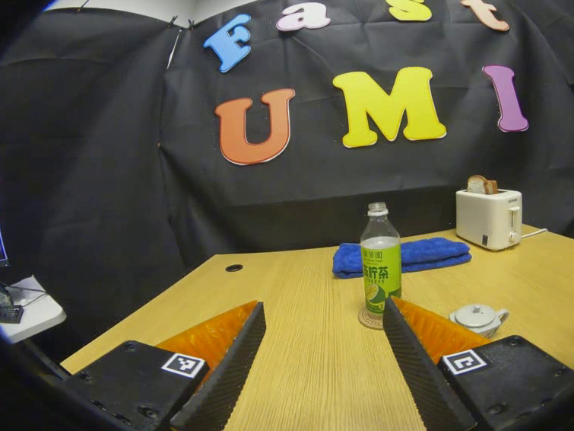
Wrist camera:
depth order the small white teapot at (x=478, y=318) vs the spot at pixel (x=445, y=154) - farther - the spot at pixel (x=445, y=154)
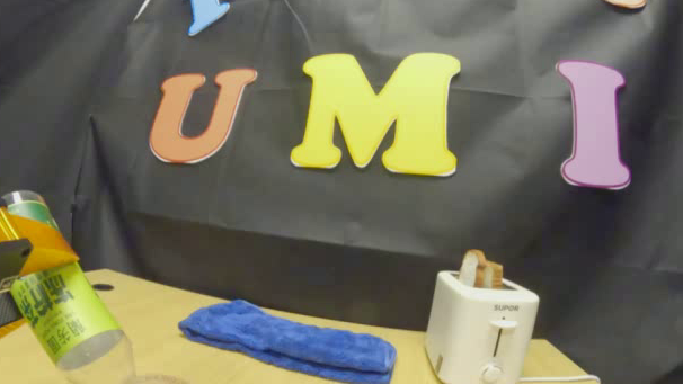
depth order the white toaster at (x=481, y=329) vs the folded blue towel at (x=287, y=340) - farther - the folded blue towel
